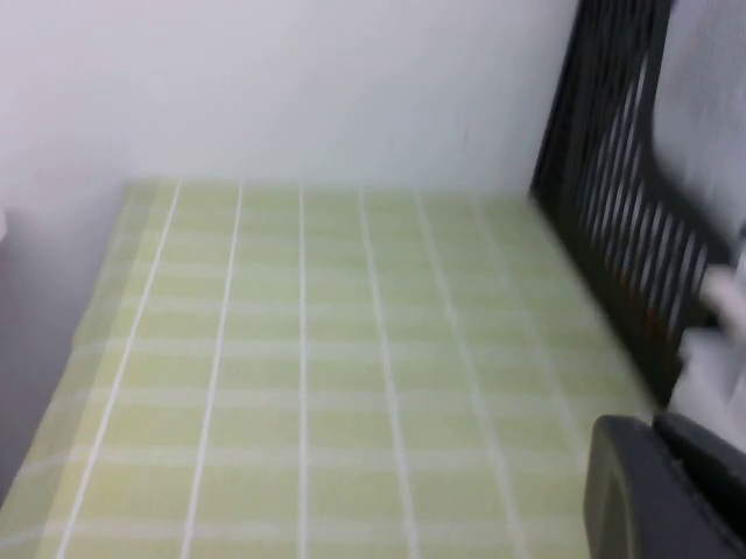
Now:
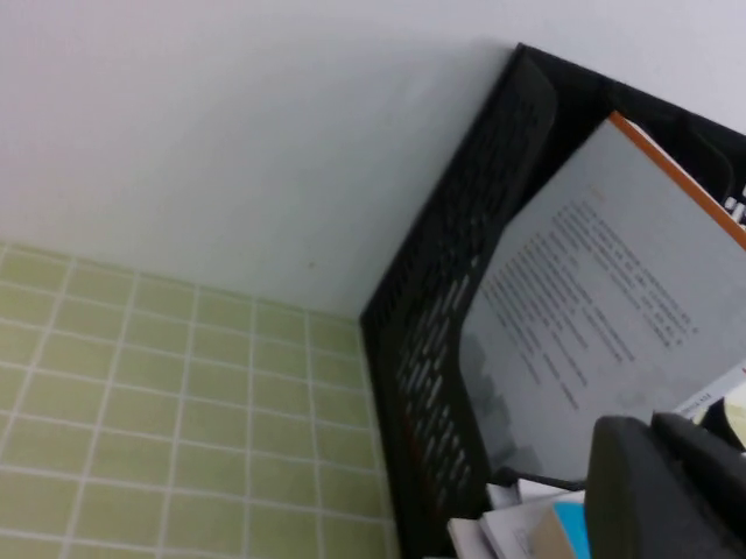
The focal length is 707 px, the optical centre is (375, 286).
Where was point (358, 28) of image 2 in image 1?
out of view
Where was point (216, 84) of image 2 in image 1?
out of view
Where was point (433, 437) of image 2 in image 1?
[647, 256]
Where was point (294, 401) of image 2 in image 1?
[483, 275]
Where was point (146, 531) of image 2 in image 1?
[371, 383]
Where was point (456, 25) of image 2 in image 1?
out of view
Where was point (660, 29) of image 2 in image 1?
out of view
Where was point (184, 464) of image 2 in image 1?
[392, 331]
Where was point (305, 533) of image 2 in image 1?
[530, 376]
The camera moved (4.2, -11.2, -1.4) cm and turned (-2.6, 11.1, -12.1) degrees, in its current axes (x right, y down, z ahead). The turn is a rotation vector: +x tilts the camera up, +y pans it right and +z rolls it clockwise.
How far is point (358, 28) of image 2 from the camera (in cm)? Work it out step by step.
Same point in image 1: out of view, so can't triangulate
Depth ≈ 48.8 cm
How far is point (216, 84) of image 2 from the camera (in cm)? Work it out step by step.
Same point in image 1: out of view, so can't triangulate
Depth ≈ 49.5 cm
